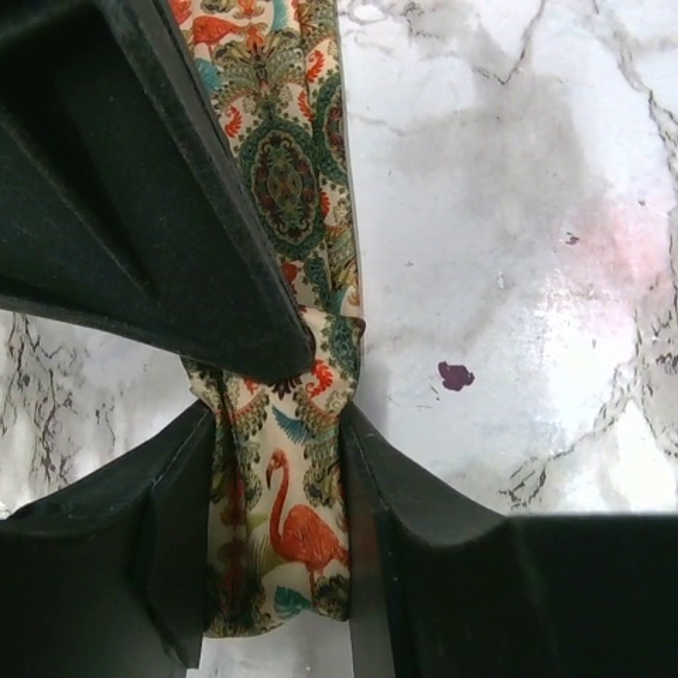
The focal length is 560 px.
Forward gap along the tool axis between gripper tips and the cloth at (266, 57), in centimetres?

Approximately 9.1 cm

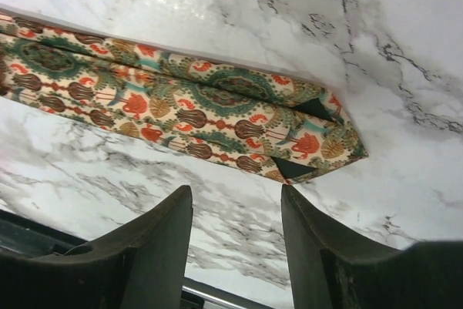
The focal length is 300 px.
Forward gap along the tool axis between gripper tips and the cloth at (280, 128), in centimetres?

Approximately 4.3 cm

